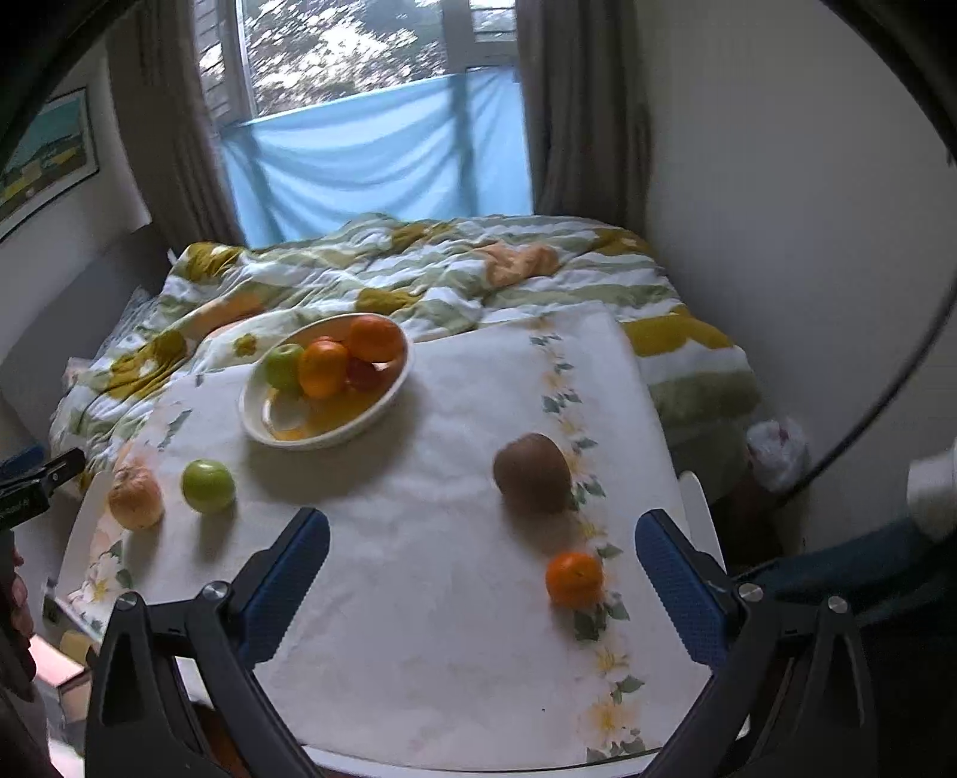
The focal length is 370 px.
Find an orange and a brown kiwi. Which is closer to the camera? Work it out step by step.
Orange: at (573, 576), depth ≈ 20.1 cm
Brown kiwi: at (530, 471), depth ≈ 24.9 cm
Depths: 20.1 < 24.9
Answer: orange
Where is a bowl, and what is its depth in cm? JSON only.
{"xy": [300, 422], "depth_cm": 34.0}
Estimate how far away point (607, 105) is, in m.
0.92
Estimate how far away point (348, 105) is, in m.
1.02
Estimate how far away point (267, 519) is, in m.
0.27
